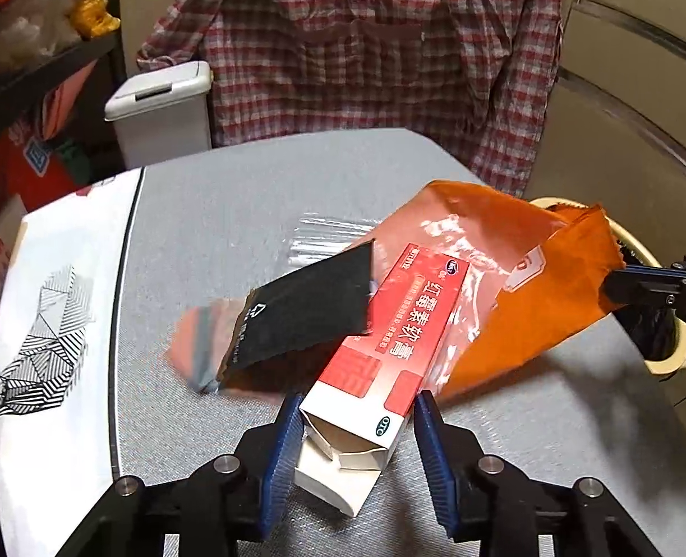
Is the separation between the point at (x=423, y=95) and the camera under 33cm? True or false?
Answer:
false
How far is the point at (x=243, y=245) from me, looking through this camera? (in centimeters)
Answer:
24.6
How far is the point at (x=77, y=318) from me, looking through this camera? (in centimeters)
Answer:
18.6
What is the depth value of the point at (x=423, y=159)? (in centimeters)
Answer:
36.8
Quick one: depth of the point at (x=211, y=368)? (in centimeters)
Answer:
17.8
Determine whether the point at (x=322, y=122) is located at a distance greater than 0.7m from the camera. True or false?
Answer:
true
